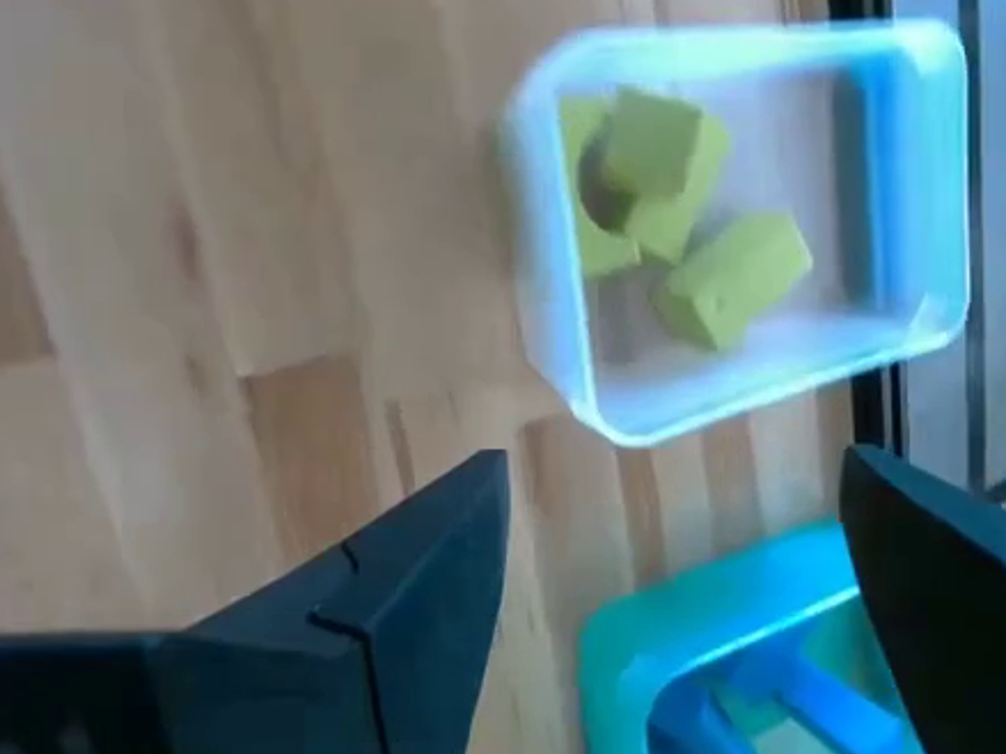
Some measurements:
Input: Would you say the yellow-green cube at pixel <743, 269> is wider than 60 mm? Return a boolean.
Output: False
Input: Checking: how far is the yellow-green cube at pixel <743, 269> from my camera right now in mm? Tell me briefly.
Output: Its depth is about 305 mm.
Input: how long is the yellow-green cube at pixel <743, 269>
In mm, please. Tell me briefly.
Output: close to 69 mm
